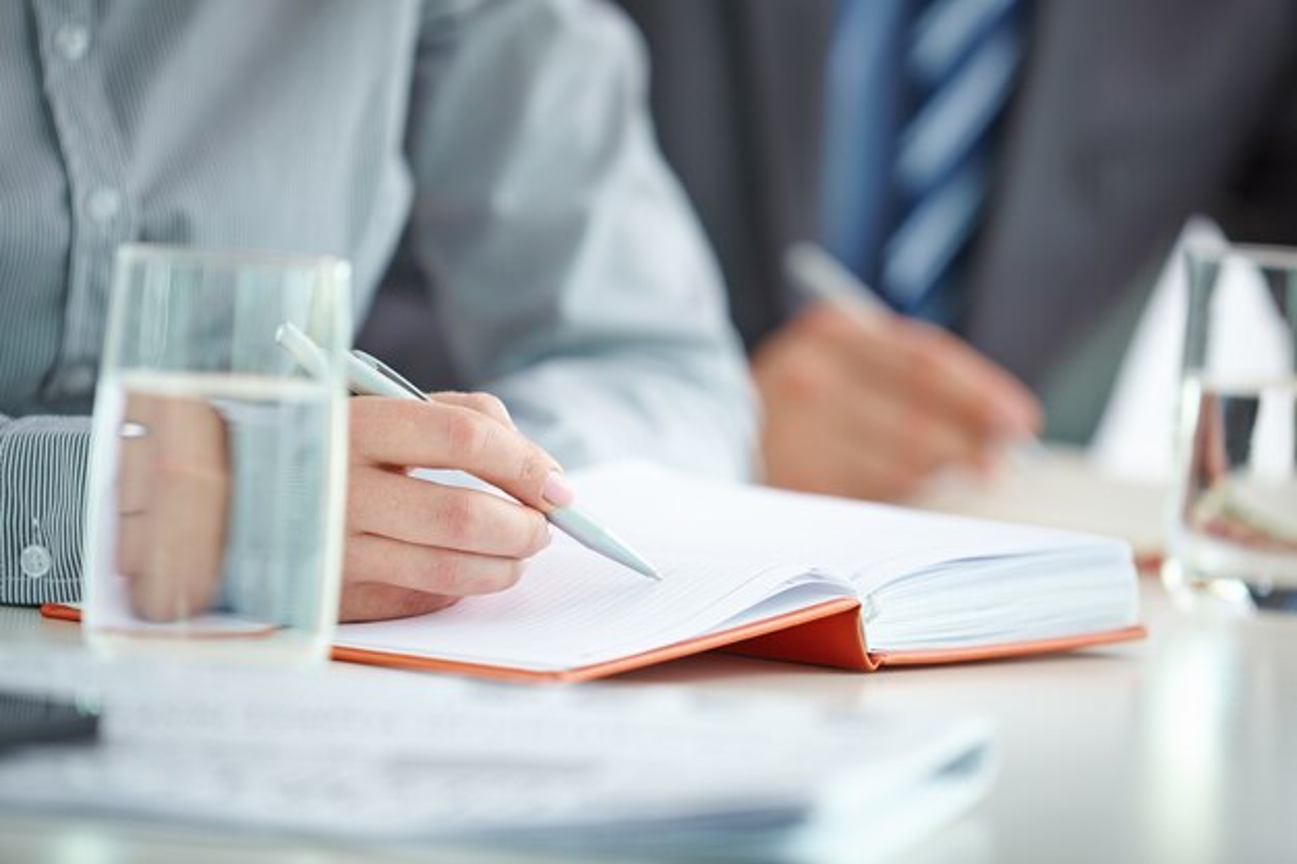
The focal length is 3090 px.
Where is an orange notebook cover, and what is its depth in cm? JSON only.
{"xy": [746, 639], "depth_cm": 94.8}
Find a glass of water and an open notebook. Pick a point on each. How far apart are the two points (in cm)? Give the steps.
Glass of water: pixel (220, 456), depth ~ 79.2 cm
Open notebook: pixel (773, 589), depth ~ 90.6 cm
Gap across the image ~ 15.2 cm
Depth gap = 90.6 - 79.2 = 11.4 cm
Total distance = sqrt(gap across the image**2 + depth gap**2) = sqrt(15.2**2 + 11.4**2) = 19.0 cm
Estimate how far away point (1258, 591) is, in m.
1.167
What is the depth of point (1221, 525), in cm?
116.5
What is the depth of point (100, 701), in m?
0.748
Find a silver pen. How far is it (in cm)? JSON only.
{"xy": [405, 390], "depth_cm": 92.2}
